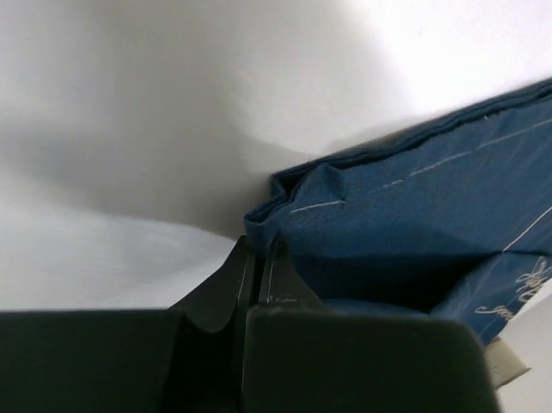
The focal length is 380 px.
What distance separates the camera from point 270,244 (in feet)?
0.443

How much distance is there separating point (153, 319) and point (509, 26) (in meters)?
0.149

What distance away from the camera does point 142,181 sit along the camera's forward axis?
10.9cm

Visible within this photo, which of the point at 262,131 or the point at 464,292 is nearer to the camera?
the point at 262,131

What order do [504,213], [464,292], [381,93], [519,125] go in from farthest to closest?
[464,292] > [504,213] > [519,125] > [381,93]

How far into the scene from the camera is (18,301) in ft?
0.397

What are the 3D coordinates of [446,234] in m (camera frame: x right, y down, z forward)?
(0.103, 0.017, 0.227)

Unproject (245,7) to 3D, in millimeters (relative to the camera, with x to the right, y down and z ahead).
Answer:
(-7, -46, 86)

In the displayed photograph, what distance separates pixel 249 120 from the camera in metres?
0.110

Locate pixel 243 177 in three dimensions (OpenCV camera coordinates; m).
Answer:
(-0.011, -0.010, 0.125)

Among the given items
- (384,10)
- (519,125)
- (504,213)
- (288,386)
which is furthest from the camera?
(504,213)

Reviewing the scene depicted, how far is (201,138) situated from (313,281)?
10.8 cm

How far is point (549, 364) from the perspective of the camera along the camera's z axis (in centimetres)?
72.6

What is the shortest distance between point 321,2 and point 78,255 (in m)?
0.103

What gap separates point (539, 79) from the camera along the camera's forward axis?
162mm

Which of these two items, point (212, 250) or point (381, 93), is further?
point (212, 250)

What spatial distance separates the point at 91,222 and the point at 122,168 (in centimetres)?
2.2

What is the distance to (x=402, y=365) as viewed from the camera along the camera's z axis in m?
0.032

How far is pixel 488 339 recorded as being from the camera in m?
0.461

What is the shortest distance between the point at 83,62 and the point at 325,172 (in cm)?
8.5

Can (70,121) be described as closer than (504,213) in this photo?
Yes

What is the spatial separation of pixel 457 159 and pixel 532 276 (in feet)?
0.953

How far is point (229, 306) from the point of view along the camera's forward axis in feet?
0.268
